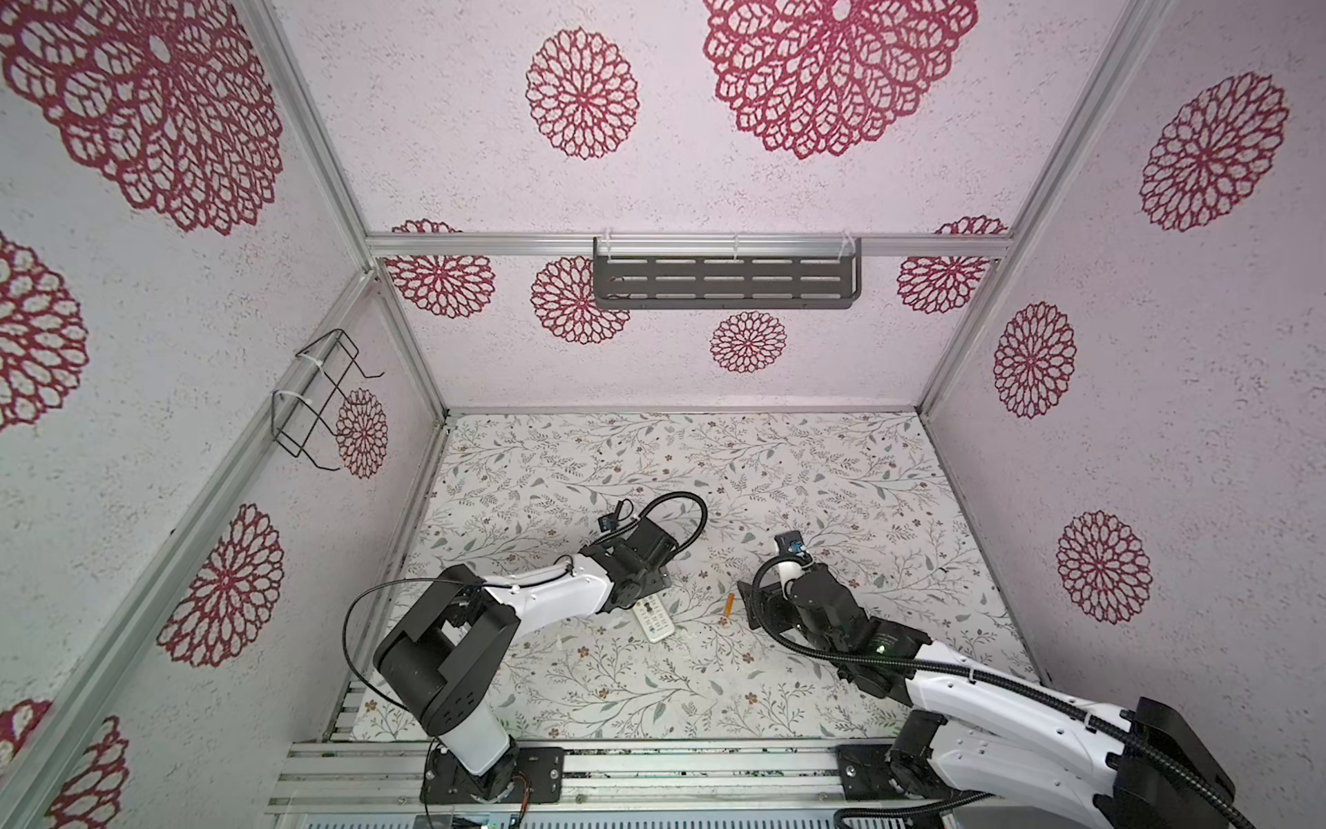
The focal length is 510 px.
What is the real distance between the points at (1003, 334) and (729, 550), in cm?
68.7
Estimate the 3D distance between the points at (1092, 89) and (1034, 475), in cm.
60.6
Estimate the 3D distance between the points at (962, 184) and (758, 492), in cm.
65.9
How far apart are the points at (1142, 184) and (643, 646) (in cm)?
101.4
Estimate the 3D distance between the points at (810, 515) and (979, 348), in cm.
51.3
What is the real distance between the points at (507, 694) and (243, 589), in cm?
40.0
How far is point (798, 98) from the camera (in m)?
0.786
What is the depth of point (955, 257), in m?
0.995
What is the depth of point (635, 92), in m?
0.780
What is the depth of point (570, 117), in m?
0.803
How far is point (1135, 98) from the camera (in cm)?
73.5
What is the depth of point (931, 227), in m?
0.944
